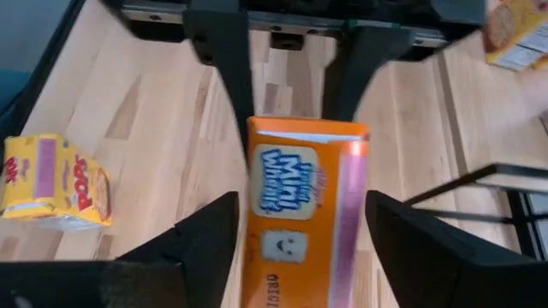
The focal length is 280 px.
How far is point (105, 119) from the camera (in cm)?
39.3
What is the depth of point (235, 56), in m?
0.13
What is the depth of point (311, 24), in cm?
14.1
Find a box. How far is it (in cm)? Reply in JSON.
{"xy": [56, 193], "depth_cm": 23.8}
